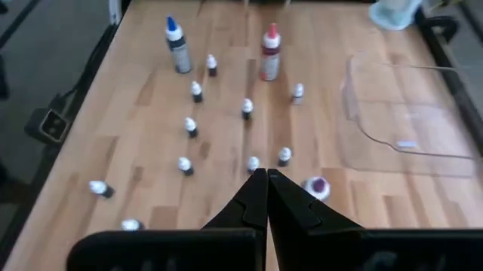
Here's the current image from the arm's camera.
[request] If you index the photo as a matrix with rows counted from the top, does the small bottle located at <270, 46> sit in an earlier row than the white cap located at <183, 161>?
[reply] yes
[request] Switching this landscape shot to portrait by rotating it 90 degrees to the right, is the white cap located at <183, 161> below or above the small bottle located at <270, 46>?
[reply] above
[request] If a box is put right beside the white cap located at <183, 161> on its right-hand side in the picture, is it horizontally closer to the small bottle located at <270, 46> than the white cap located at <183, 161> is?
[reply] yes
